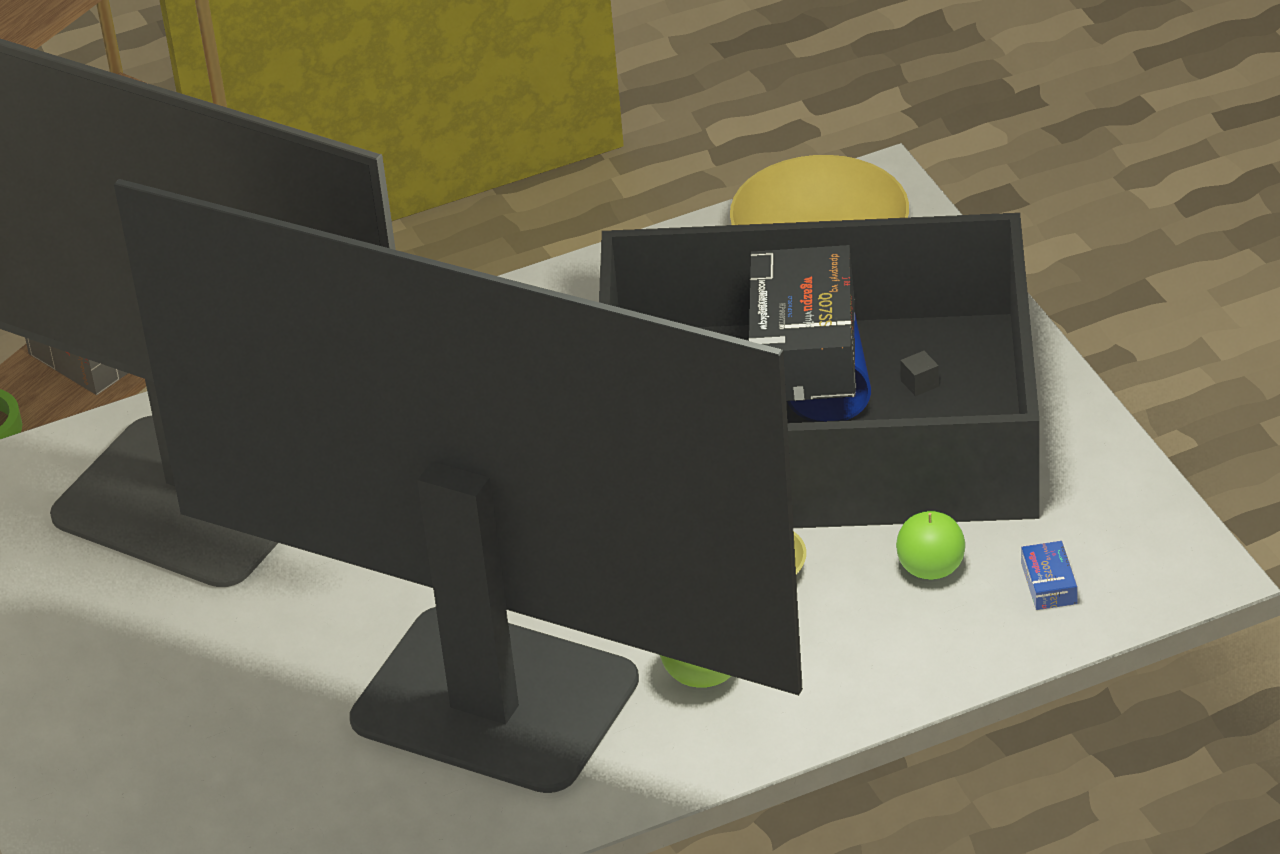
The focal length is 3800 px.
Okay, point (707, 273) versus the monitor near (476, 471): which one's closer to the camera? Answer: the monitor near (476, 471)
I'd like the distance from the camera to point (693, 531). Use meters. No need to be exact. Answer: 3.1 m
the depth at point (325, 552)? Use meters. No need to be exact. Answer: 3.3 m
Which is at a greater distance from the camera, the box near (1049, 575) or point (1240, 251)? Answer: point (1240, 251)
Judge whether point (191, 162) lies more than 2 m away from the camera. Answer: yes
